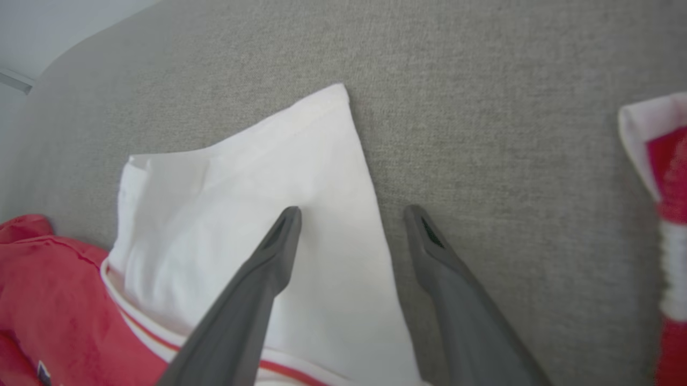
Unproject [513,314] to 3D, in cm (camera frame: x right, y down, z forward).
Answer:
(5.2, 3.8, 8.1)

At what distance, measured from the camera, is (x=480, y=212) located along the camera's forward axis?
9.0 cm

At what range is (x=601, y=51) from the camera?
0.288 ft

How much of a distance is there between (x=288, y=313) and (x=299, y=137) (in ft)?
0.259

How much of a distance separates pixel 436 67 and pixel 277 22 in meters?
0.103

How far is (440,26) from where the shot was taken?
0.114 meters

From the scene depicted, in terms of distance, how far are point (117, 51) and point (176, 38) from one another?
0.087 metres

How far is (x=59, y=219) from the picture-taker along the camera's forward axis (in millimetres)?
197

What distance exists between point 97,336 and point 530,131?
22.8 centimetres

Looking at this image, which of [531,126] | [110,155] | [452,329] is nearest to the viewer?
[452,329]

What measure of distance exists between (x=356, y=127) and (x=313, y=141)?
22 millimetres

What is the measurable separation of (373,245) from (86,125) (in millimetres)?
265

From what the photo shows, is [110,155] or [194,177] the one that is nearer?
[194,177]

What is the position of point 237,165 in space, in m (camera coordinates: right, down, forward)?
(-0.055, -0.014, 0.137)

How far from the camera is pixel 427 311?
0.091 m

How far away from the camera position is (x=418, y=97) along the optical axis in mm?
108

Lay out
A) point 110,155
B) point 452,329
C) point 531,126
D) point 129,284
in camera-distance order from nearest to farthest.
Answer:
point 452,329, point 531,126, point 129,284, point 110,155

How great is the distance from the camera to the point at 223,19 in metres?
0.178

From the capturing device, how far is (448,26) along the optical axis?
0.112 metres

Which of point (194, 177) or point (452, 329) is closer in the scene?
point (452, 329)

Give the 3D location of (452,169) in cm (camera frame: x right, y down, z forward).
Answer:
(4.0, -0.9, 9.7)

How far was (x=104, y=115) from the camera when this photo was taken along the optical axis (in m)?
0.205

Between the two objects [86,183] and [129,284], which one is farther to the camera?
[86,183]
